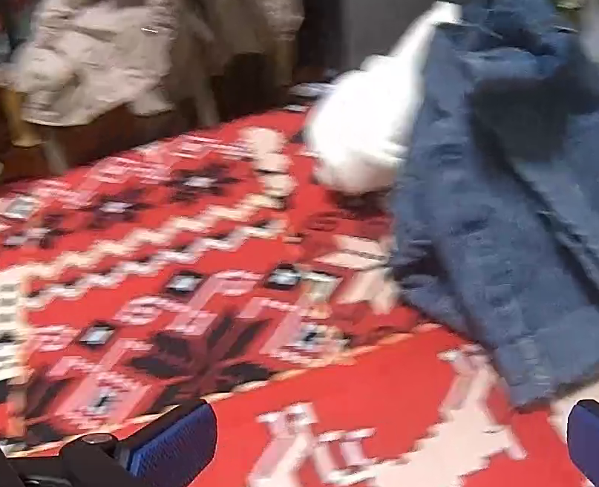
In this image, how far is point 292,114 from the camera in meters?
0.558

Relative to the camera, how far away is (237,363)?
33.0cm

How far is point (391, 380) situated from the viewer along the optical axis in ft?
1.014

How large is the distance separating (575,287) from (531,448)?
0.113 metres

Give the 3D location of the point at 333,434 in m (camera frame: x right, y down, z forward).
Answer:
(0.017, 0.103, 0.286)

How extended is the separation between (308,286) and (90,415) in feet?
0.547

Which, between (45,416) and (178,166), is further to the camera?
(178,166)

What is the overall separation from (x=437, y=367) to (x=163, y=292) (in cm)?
19.5

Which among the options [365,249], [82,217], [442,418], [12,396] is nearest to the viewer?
[442,418]

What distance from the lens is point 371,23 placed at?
1.497 metres

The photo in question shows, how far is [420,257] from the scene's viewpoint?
34.9cm

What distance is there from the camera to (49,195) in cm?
51.4

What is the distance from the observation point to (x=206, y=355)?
1.104ft

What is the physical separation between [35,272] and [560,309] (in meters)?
0.398

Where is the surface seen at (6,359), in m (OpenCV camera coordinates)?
(-0.215, 0.078, 0.353)

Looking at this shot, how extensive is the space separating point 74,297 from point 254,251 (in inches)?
5.62

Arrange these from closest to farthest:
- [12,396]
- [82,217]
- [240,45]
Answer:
[12,396], [82,217], [240,45]

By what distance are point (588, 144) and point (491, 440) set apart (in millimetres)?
202

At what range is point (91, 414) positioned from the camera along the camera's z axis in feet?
1.014

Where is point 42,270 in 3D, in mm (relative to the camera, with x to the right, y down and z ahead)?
(-214, 19, 422)

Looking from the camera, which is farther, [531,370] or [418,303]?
[418,303]

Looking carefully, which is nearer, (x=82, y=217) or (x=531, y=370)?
(x=531, y=370)

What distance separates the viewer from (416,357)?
319 millimetres
